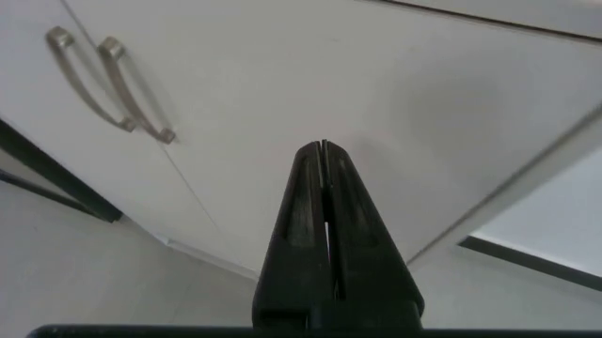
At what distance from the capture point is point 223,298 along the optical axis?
896mm

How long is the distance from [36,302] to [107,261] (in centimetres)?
22.8

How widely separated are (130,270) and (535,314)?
46.24 inches

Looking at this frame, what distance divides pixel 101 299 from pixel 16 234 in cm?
45.7

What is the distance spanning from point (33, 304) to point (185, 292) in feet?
1.583

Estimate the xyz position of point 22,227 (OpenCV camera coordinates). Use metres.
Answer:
(-0.985, 0.215, 1.108)

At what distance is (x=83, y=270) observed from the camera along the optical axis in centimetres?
100.0

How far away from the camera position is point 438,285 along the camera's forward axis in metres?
0.867

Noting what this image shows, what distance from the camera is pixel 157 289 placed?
945mm

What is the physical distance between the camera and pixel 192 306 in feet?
2.966

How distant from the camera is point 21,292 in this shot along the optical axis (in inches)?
38.64

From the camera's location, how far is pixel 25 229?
110.3 cm

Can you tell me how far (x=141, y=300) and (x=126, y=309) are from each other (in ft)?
0.152

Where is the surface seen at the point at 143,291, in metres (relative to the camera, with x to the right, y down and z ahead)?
(-0.471, 0.379, 0.945)

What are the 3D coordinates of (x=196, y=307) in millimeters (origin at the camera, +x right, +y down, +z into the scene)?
(-295, 408, 901)

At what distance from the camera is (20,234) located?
3.606 ft

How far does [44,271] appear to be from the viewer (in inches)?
39.87
